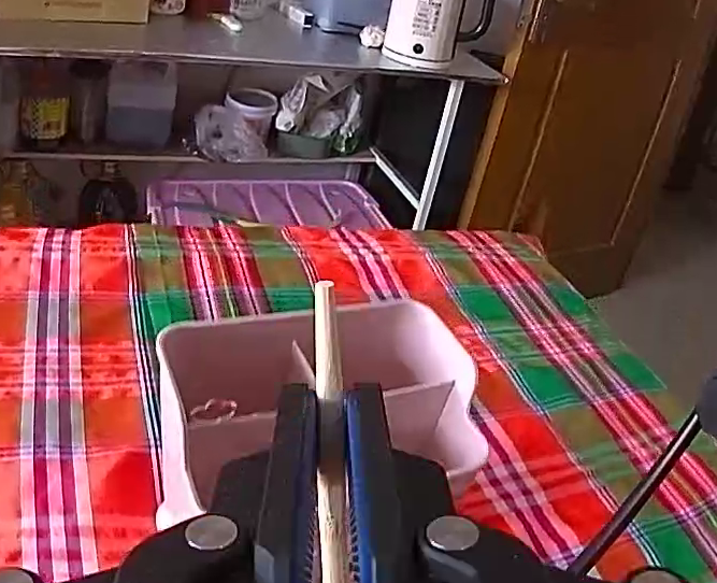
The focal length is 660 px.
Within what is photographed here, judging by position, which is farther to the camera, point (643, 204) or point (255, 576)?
point (643, 204)

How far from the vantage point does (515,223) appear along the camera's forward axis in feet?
5.429

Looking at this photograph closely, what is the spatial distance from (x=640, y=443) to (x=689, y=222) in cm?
277.5

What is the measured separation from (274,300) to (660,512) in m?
0.358

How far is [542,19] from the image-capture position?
130.3cm

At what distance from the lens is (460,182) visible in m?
1.530

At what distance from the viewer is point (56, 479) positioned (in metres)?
0.360

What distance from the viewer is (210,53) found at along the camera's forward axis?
1083mm

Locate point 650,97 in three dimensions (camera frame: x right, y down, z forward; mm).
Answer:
(815, -520, 1647)

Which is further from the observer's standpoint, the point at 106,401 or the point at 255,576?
the point at 106,401

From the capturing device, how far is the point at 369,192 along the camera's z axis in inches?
65.98

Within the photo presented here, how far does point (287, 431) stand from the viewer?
10.4cm

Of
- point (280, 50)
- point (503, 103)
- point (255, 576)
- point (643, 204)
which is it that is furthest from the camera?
point (643, 204)

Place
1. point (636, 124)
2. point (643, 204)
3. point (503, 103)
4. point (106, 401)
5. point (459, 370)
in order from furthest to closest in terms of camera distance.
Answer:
point (643, 204)
point (636, 124)
point (503, 103)
point (106, 401)
point (459, 370)

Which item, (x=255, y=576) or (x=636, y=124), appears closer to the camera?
(x=255, y=576)

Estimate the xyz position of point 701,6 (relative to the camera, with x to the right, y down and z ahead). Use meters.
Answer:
(0.973, -0.771, 1.546)

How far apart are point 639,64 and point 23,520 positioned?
1.689 metres

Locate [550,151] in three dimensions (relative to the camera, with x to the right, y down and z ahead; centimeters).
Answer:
(47.8, -34.0, 156.0)

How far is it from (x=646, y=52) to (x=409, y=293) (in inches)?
51.44

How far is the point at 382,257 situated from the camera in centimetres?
65.4

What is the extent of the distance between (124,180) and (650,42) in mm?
1389

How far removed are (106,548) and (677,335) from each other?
2110 mm

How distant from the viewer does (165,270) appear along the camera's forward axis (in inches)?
21.96
